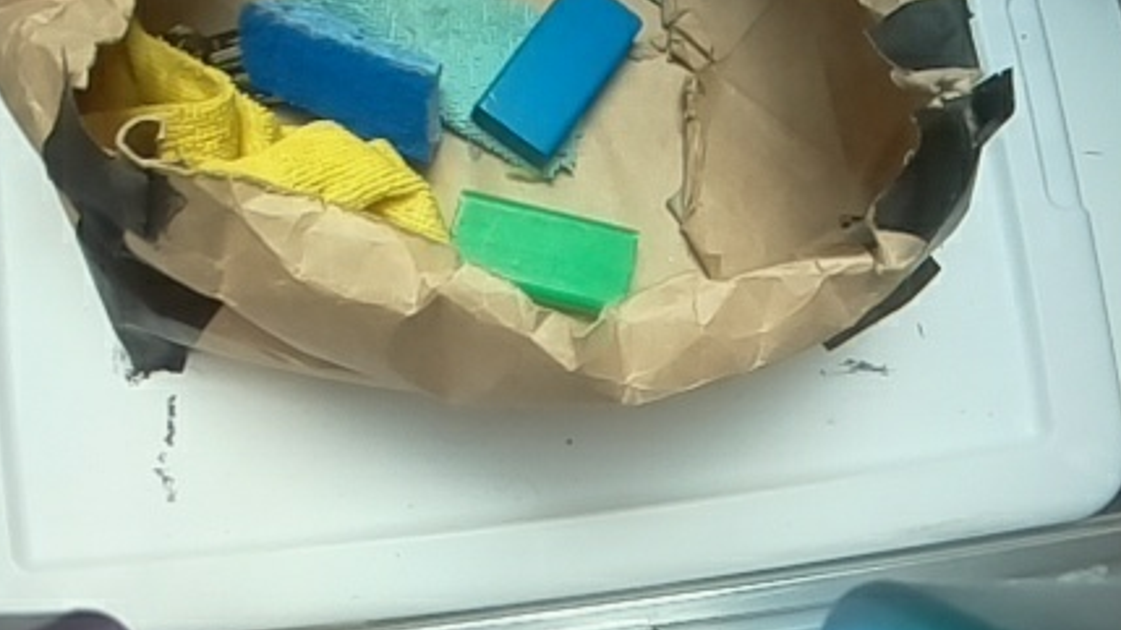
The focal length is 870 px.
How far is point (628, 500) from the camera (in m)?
0.29
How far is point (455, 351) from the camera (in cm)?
19.1
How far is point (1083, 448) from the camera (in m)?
0.28
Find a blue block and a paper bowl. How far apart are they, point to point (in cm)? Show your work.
Blue block: pixel (560, 64), depth ≈ 28.5 cm
Paper bowl: pixel (448, 335), depth ≈ 18.8 cm
Offset across the image ≈ 10.0 cm
Depth offset = 28.5 - 18.8 = 9.7 cm
Distance = sqrt(offset across the image^2 + depth offset^2) = sqrt(10.0^2 + 9.7^2) = 13.9 cm
